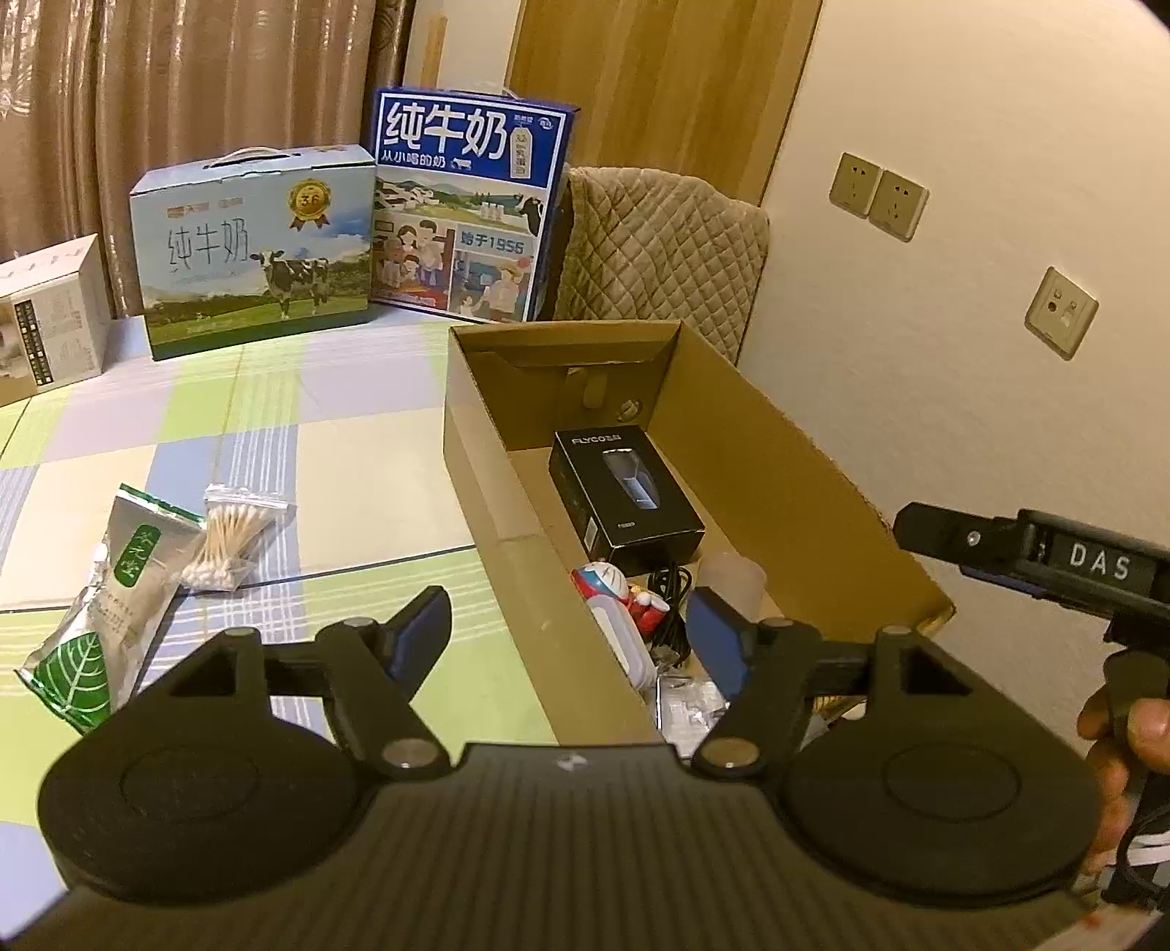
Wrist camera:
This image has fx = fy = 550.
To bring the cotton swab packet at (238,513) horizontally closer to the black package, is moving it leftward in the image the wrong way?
Yes.
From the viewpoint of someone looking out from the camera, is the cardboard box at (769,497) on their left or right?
Right.
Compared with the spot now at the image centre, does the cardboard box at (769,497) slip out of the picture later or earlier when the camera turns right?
Later.
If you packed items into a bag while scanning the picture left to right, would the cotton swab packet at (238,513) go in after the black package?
No.
